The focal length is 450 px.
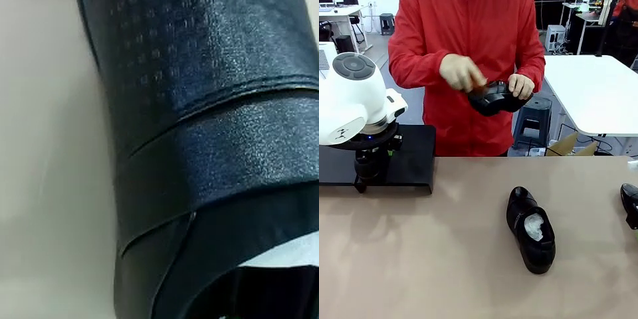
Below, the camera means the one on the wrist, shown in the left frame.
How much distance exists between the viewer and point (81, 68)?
176 mm

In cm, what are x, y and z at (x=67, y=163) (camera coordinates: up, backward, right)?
(-0.2, -18.6, -3.8)

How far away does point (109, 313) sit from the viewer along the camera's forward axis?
8.59 inches

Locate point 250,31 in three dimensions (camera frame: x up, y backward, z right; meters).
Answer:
(0.035, -0.119, 0.025)

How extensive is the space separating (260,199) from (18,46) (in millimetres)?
111

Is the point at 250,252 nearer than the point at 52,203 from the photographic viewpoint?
Yes

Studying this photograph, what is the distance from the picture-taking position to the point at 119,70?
0.14 m

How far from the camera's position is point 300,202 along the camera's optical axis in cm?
10.6

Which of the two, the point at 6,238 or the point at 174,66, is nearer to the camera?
the point at 174,66

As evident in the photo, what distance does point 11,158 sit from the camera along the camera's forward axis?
0.582ft

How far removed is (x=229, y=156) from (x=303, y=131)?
0.068 ft

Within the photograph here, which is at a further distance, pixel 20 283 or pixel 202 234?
pixel 20 283

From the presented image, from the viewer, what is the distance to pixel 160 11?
0.410 ft

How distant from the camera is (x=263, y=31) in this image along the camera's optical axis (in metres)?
0.12

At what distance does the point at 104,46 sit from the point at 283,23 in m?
0.06

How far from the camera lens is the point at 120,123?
0.14 m

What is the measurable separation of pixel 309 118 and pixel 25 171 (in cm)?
11.7

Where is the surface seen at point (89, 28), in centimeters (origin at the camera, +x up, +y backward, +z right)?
(4.9, -16.2, -2.5)

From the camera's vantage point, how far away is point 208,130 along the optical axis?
11.4cm

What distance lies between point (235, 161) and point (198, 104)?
0.02 m

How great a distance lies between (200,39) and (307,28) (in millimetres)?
41
